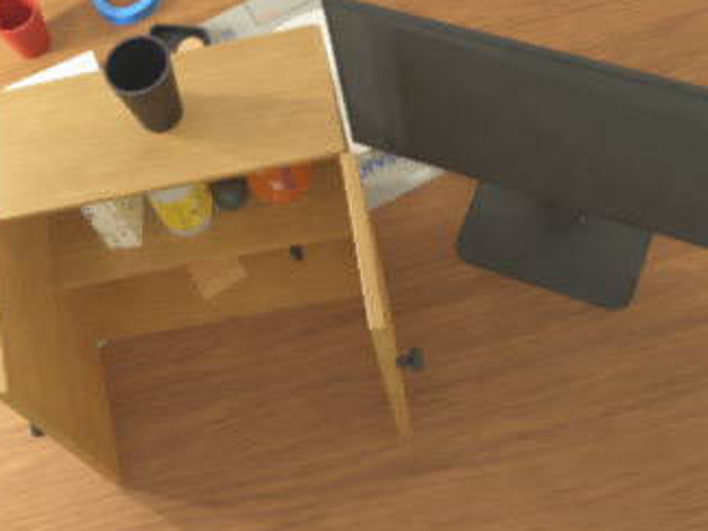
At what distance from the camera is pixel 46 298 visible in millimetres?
1318

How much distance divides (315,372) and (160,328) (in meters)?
0.211

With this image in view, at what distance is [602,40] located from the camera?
1612mm

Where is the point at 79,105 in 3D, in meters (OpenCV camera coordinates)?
(-0.288, -0.167, 1.193)

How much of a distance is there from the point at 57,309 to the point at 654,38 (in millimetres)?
869

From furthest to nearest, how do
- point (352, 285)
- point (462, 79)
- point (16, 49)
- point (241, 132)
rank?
point (16, 49)
point (352, 285)
point (462, 79)
point (241, 132)

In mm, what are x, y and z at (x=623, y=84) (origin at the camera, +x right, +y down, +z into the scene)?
(257, -175, 1147)

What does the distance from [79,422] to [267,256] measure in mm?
350

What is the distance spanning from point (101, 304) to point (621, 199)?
668mm

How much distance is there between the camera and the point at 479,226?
1518 mm

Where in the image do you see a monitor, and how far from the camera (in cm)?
(588, 154), 130.0 cm

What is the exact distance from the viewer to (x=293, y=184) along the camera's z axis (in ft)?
4.279

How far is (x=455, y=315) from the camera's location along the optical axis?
148.7 centimetres

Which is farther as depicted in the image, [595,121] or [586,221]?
[586,221]

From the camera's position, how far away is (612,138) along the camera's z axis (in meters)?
1.251

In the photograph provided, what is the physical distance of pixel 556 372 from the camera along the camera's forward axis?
1450mm

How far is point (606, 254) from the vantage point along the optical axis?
148.8 cm

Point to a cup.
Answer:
(16, 14)
